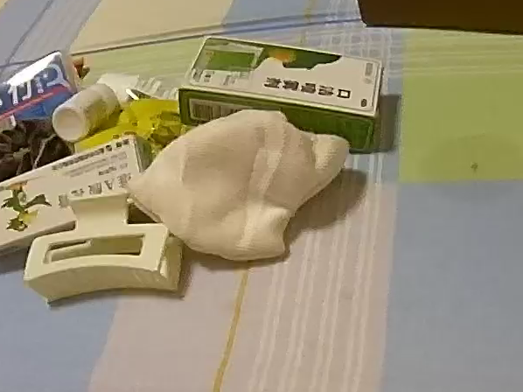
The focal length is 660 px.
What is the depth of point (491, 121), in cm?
38.4
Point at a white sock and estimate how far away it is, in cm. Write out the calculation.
Location: (244, 181)
Edge pixels: (187, 248), (281, 114)
Apparent size = sqrt((281 - 187)**2 + (248 - 114)**2) = 164 px
True size ~ 8.5 cm
Depth = focal length * true size / apparent size = 660 * 8.5 / 164 = 34.2 cm
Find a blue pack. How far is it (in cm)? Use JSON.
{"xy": [20, 102], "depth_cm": 42.7}
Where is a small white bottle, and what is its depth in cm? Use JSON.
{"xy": [87, 110], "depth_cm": 39.9}
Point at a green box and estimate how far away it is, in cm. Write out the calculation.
Location: (288, 91)
Edge pixels: (184, 77), (380, 107)
Apparent size = sqrt((380 - 184)**2 + (107 - 77)**2) = 198 px
True size ~ 11.6 cm
Depth = focal length * true size / apparent size = 660 * 11.6 / 198 = 38.7 cm
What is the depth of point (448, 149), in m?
0.376
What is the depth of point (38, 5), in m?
0.601
